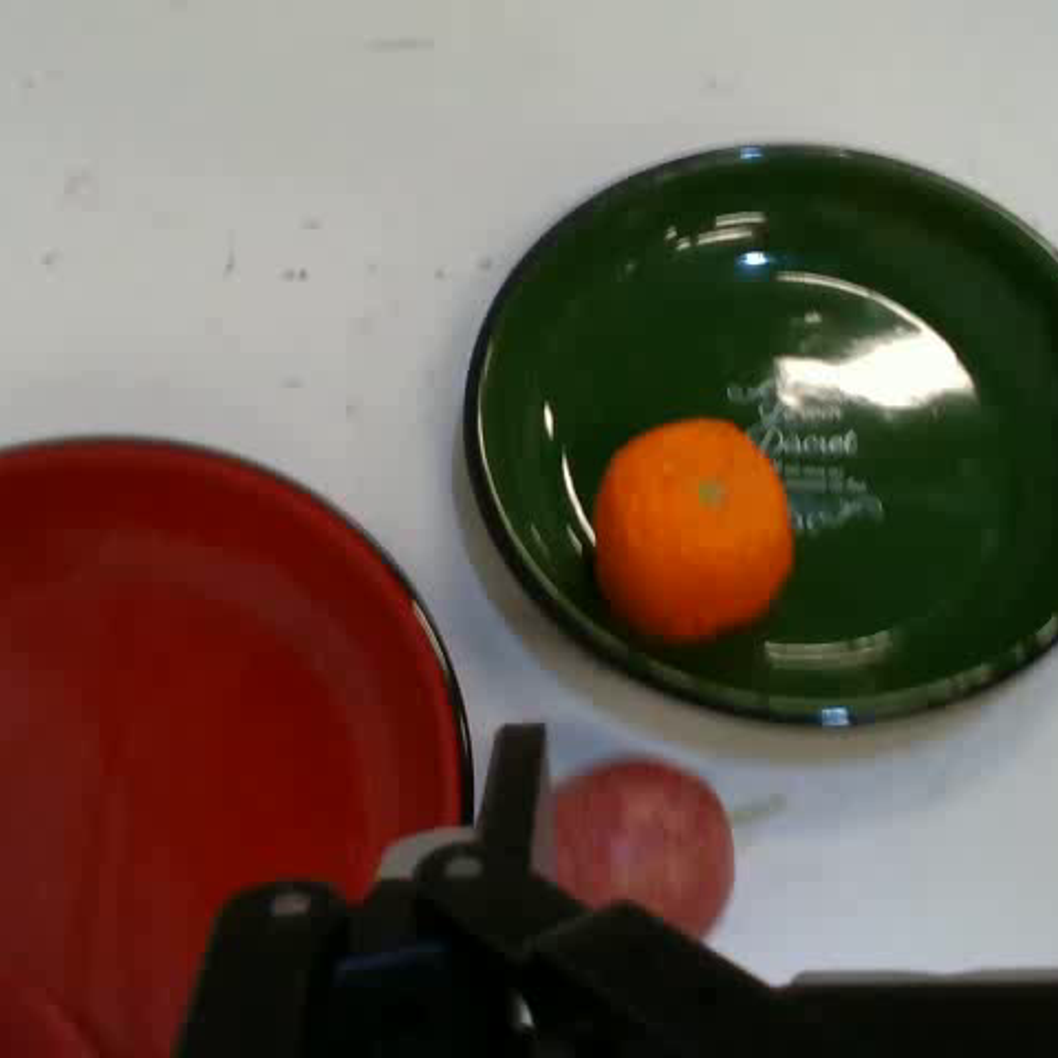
To pick up the orange tangerine-like fruit, how wide is it across? In cm, please.
Approximately 6.0 centimeters.
Which object has the greater depth, the green plate at x=933, y=380 or the orange tangerine-like fruit?
I'd go with the green plate.
Range to the red plate at x=175, y=695? In cm, please.
Depth: 42.3 centimeters.
Based on this photo, what's the distance between the orange tangerine-like fruit at x=693, y=530 and the red plate at x=175, y=695? In cm, please.
It's about 17.2 centimeters.
